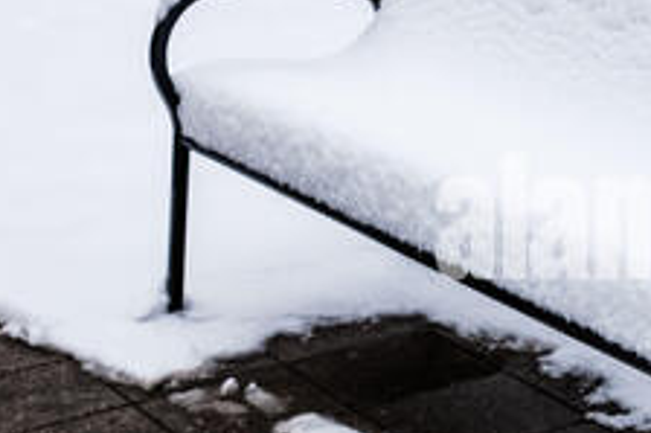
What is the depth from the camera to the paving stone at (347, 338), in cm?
459.0
